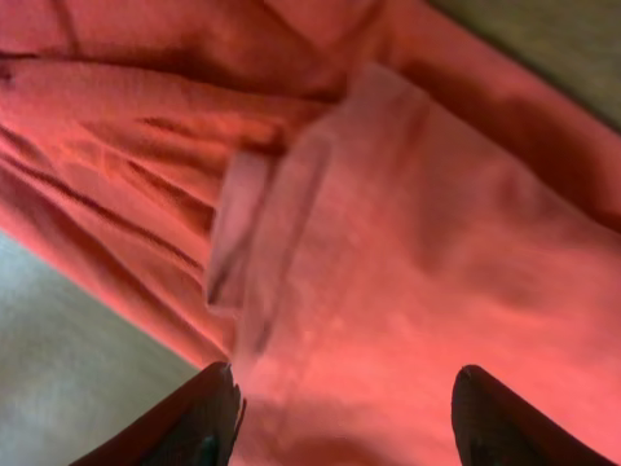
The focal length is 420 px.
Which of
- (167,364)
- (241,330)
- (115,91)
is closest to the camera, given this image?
(115,91)

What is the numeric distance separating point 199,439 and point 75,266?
124 millimetres

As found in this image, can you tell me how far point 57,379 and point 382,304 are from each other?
169mm

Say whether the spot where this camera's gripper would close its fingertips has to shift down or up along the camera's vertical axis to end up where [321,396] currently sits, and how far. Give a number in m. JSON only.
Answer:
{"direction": "down", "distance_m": 0.028}

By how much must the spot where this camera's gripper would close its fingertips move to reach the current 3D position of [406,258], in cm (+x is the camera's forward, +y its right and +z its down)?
(3.5, 2.3, -2.7)

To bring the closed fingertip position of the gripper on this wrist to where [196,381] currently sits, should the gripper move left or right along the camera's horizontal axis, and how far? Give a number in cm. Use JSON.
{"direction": "left", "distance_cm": 2.9}

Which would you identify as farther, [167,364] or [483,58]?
[167,364]

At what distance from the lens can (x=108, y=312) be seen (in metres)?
0.19

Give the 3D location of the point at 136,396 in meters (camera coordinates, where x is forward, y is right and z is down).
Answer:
(0.203, -0.081, 0.077)

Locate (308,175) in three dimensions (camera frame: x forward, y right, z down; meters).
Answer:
(0.127, 0.000, -0.017)

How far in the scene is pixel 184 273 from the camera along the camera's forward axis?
0.17m

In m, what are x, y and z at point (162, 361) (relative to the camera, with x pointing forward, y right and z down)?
(0.193, -0.066, 0.058)

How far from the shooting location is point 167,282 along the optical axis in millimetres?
170

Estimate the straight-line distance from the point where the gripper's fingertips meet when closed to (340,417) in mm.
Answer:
79

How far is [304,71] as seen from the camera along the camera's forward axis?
126 mm

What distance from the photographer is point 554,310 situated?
123mm

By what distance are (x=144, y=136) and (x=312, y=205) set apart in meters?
0.06

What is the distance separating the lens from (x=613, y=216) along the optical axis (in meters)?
0.13

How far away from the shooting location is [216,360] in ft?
0.56

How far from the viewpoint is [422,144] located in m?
0.12

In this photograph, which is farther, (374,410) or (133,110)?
(374,410)

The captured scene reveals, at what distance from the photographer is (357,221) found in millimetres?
130

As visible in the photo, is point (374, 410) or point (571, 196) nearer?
point (571, 196)

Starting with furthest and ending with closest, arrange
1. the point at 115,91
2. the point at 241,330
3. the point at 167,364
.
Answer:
1. the point at 167,364
2. the point at 241,330
3. the point at 115,91

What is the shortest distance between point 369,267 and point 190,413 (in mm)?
76

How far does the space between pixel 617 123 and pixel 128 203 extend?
17.3 centimetres

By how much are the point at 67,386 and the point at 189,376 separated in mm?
66
